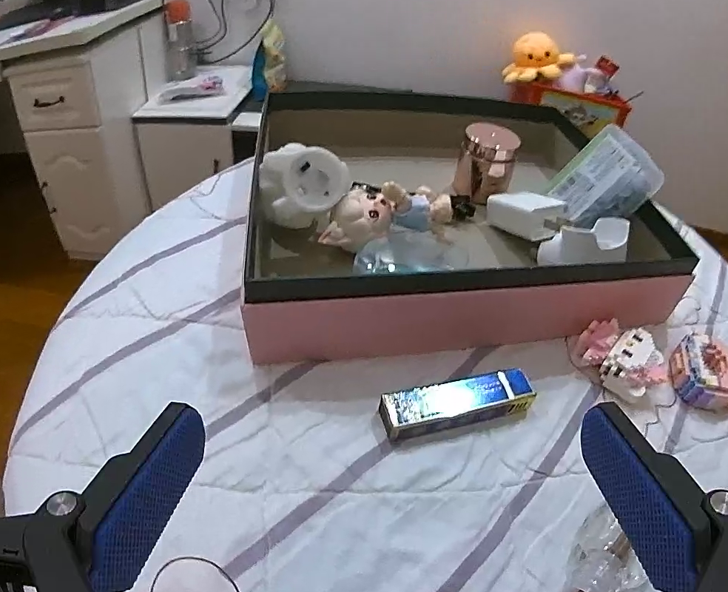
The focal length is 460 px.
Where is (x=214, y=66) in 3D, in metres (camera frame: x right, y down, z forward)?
(-0.498, -0.740, 1.302)

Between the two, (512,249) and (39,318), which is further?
(39,318)

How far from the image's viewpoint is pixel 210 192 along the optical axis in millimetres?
346

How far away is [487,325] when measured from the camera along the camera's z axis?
24.5 centimetres

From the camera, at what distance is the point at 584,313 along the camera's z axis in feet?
0.832

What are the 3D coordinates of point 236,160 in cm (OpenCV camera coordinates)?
(-36.2, -37.7, 120.7)

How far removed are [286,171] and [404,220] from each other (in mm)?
79

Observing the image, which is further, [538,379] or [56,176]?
[56,176]

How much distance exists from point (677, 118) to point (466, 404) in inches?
66.12

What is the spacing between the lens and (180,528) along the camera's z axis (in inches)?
6.65

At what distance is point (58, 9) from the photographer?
956 millimetres

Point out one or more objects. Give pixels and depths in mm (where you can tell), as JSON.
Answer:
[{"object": "clear plastic case", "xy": [606, 181]}, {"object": "copper-coloured tin", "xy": [487, 160], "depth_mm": 328}, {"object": "small doll", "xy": [381, 220], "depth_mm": 278}, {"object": "shallow pink box", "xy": [466, 315], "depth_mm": 237}, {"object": "white charger block", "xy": [528, 212], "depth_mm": 289}, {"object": "white holder", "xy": [585, 243], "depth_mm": 245}]

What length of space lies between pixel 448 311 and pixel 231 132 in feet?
3.506

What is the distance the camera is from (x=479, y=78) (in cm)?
131.5

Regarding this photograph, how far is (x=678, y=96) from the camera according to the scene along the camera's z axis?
4.027 feet

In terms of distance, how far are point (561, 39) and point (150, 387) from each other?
1.481 metres

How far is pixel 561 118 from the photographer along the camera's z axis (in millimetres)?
391

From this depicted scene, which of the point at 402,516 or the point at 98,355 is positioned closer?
the point at 402,516
